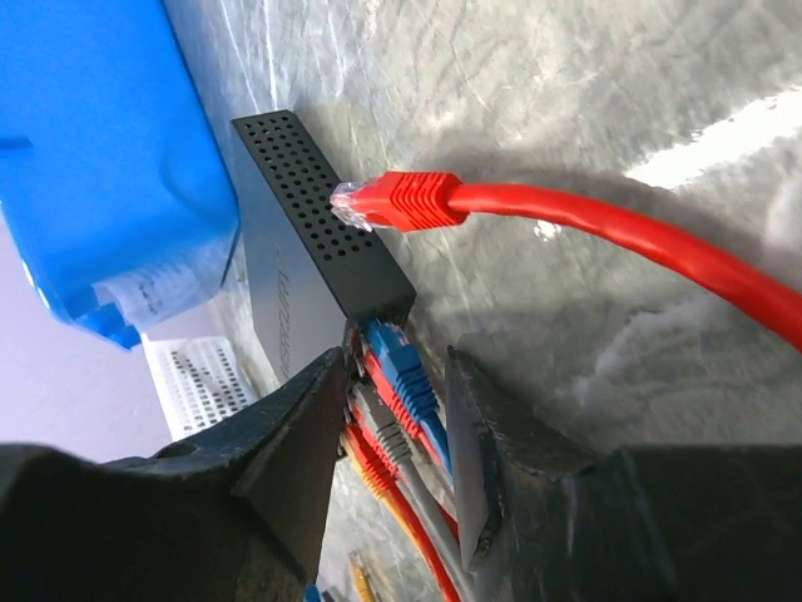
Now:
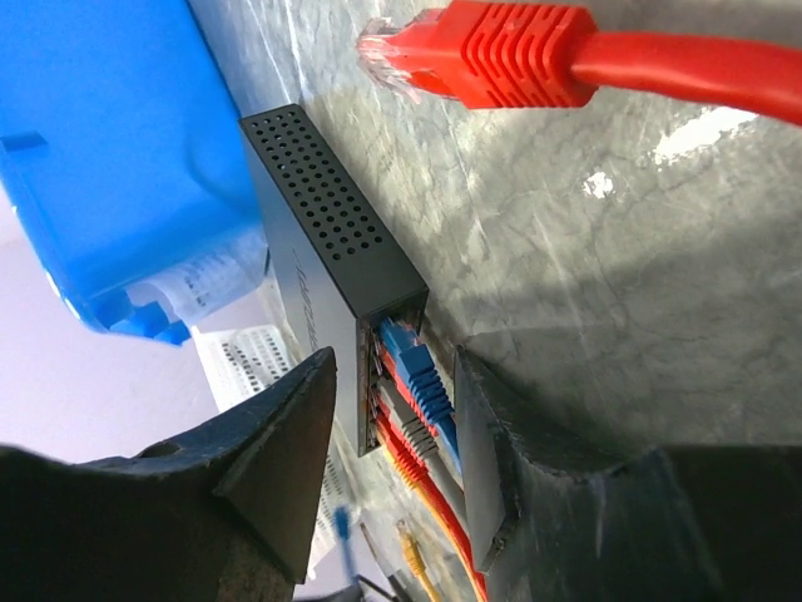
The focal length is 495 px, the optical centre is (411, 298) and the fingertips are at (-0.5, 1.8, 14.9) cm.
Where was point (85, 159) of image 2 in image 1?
[68, 163]
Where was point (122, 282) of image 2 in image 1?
[90, 279]
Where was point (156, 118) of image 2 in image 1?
[133, 128]
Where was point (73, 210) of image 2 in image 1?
[53, 208]
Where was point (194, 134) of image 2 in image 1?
[169, 145]
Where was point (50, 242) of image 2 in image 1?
[30, 236]
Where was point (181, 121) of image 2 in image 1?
[157, 131]
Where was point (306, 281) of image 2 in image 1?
[287, 283]
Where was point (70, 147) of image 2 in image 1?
[54, 150]
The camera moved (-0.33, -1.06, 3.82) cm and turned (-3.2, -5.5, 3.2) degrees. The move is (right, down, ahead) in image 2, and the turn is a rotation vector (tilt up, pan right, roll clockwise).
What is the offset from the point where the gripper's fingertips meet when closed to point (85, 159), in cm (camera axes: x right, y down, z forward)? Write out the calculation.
Match in image 1: (68, 163)
Lens distortion: small
With the camera's turn undone = (68, 163) rotated by (3.2, 5.5, -3.2) degrees = (122, 159)
Disparity in x = 122 - 85 = 37 px
Pixels from centre = 122 - 411 = -289 px
Depth = (focal length * move right - pixels from centre * move ahead) / disparity = (495 * (-0.33) - (-289) * 3.82) / 37 = (-163.35 - (-1103.98)) / 37 = 940.63 / 37 = 25.4 cm
Right of the camera: about -17.0 cm
Down from the camera: about -7.2 cm
Offset = (right, down, depth) - fingertips = (-17.0, -7.2, 25.4) - (-0.5, 1.8, 14.9) = (-16.5, -9.0, 10.5) cm
Is that point where the fingertips would close? no
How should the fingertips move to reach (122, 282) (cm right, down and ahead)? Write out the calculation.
Match in image 1: (90, 279)
Lens distortion: small
With the camera's turn undone = (90, 279) rotated by (3.2, 5.5, -3.2) degrees = (152, 269)
Disparity in x = 152 - 122 = 30 px
Pixels from centre = 152 - 411 = -259 px
Depth = (focal length * move right - pixels from centre * move ahead) / disparity = (495 * (-0.33) - (-259) * 3.82) / 30 = (-163.35 - (-989.38)) / 30 = 826.03 / 30 = 27.5 cm
Right of the camera: about -16.3 cm
Down from the camera: about -0.9 cm
Offset = (right, down, depth) - fingertips = (-16.3, -0.9, 27.5) - (-0.5, 1.8, 14.9) = (-15.8, -2.7, 12.6) cm
Is that point where the fingertips would close? no
